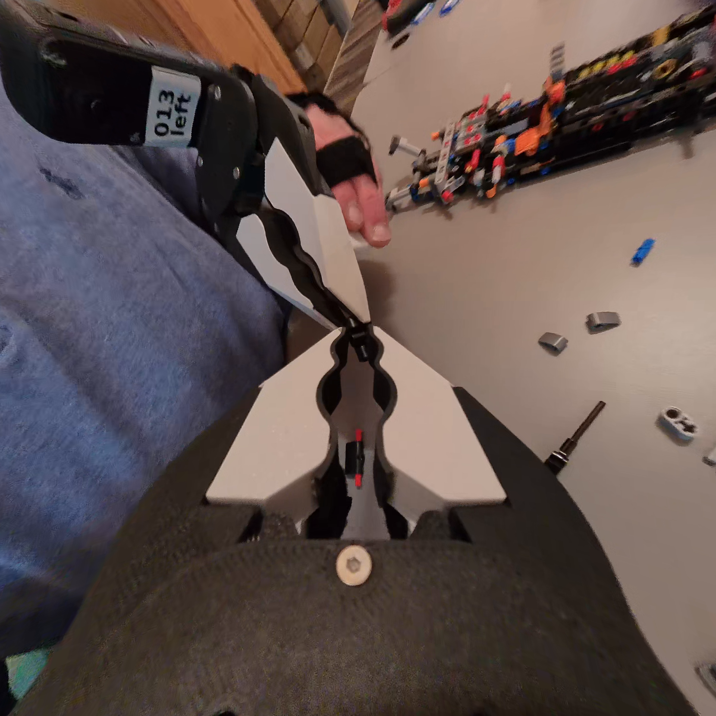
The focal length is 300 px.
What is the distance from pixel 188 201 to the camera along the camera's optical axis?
0.331m

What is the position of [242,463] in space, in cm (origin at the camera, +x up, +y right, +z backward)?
(-2.5, -2.7, -7.0)

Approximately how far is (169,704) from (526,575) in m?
0.052

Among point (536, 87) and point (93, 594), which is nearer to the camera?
point (93, 594)

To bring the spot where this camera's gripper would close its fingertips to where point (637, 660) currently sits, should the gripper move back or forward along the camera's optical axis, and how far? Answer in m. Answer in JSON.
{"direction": "back", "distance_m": 0.109}

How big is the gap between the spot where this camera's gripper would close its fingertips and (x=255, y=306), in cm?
19.8

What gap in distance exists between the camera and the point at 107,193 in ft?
0.787

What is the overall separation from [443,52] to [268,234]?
464mm

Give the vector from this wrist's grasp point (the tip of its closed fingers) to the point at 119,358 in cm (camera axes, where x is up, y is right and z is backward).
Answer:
(-1.6, -17.0, -6.1)

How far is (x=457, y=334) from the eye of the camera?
0.231 m

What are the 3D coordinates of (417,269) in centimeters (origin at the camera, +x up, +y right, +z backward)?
(8.2, 5.6, -28.0)

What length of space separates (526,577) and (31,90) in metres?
0.224

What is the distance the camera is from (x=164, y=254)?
0.837 ft

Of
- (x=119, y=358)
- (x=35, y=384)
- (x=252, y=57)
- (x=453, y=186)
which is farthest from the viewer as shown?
(x=252, y=57)

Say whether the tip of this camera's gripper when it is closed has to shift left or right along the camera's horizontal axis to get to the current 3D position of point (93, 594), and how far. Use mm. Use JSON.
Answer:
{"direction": "left", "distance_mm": 45}

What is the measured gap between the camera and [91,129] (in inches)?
5.52

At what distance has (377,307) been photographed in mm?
289

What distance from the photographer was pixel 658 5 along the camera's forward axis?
25.0 cm

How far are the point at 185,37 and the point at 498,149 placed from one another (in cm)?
48.1

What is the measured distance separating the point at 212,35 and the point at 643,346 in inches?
25.42

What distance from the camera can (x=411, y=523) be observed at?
0.079 meters

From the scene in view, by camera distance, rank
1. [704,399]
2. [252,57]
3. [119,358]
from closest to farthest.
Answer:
[704,399] < [119,358] < [252,57]

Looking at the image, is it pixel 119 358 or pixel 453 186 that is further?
pixel 453 186

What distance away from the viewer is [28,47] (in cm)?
11.1

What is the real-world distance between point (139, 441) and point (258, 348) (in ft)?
0.421

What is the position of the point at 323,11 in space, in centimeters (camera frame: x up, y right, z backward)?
(355.3, -35.0, -307.9)

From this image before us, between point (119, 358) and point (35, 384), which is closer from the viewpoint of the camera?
point (35, 384)
